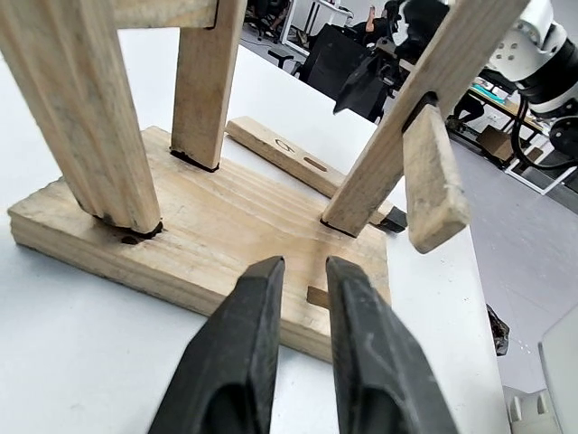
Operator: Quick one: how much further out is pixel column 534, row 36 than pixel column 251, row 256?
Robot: That's about 2.9 in.
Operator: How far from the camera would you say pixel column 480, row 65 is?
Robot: About 6.4 in.
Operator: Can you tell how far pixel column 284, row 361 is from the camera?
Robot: 6.8 in from the camera.
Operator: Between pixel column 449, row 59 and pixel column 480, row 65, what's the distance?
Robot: Just about 0.8 in.
